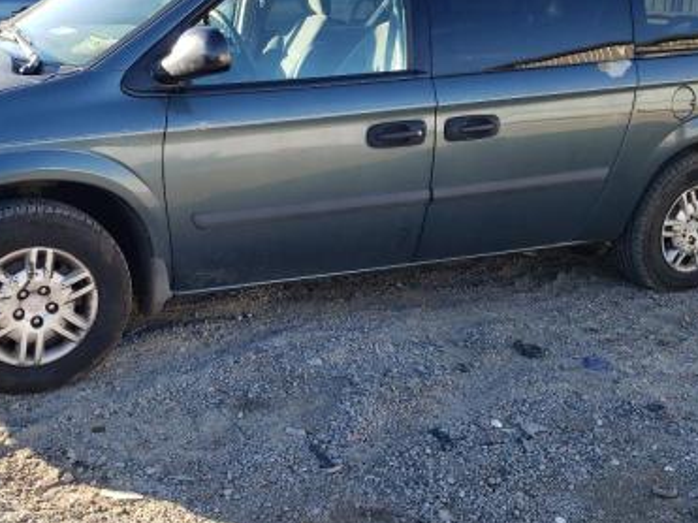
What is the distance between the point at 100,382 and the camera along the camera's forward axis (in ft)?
12.4

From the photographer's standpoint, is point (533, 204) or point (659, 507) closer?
point (659, 507)

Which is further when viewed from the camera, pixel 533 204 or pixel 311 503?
pixel 533 204

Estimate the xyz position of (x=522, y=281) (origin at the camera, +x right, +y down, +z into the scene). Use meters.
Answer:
(0.90, 0.10, 5.22)

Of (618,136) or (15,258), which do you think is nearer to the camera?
(15,258)

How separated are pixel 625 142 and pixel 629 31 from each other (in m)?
0.51

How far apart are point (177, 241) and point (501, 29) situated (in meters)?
1.71

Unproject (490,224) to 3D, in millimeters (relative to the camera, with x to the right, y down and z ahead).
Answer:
(632, -167, 4457)

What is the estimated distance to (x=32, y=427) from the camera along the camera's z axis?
3426mm

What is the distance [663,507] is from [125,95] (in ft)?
7.67

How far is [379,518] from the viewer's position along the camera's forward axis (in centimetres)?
307

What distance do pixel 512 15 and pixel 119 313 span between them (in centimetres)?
214

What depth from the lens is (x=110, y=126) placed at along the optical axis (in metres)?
3.53

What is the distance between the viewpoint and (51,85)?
3501 mm

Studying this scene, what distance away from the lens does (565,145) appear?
448 cm

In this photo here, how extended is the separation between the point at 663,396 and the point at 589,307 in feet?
3.10

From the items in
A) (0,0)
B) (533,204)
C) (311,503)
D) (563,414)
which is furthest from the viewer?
(0,0)

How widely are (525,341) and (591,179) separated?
0.84 m

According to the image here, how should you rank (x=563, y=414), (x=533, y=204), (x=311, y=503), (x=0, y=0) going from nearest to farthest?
(x=311, y=503) < (x=563, y=414) < (x=533, y=204) < (x=0, y=0)

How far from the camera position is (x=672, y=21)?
15.5 feet

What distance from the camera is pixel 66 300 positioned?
11.8ft

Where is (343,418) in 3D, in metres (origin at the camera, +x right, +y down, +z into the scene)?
(-0.02, 0.58, 3.63)

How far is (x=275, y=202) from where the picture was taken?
3885 millimetres
